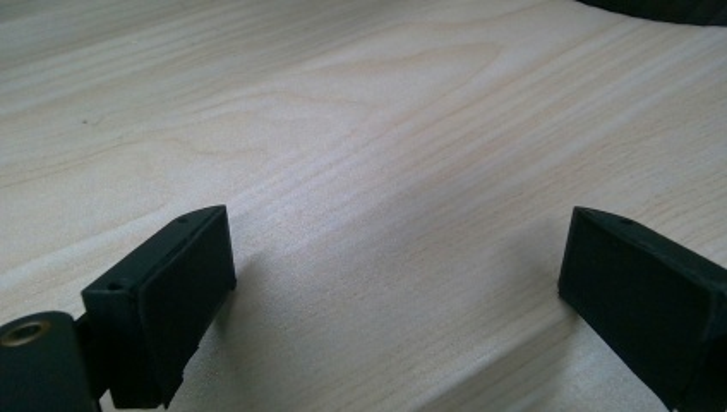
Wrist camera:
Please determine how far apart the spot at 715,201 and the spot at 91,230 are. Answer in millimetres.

183 mm.

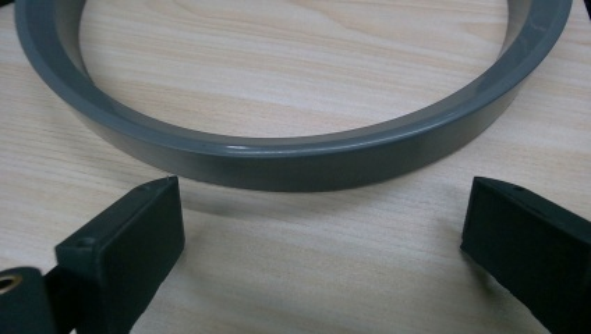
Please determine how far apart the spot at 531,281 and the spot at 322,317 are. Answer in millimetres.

54 mm.

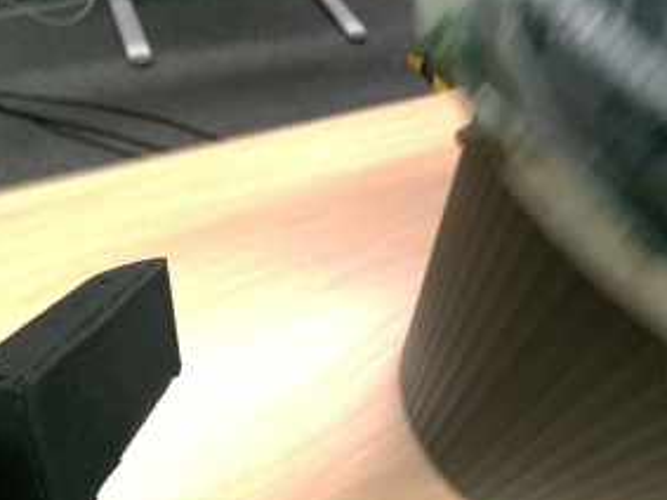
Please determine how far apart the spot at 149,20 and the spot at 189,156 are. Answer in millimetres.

1562 mm.

